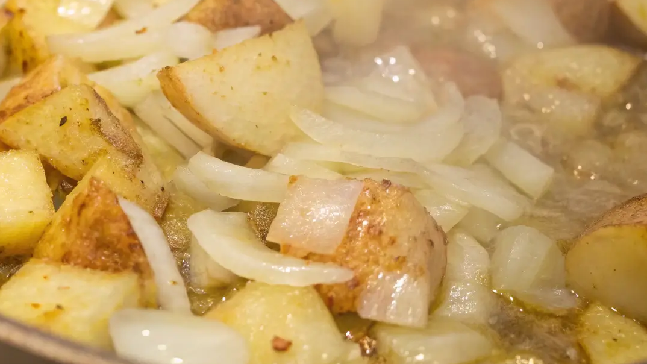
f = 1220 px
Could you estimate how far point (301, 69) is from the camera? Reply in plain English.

It's about 31.5 cm away.

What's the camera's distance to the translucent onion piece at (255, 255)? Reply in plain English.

Depth: 27.3 cm.

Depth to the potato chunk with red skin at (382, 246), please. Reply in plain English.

The potato chunk with red skin at (382, 246) sits about 26.9 cm away.

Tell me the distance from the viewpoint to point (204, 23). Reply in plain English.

I'd say 32.6 cm.

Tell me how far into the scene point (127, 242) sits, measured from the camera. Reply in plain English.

I'd say 26.6 cm.

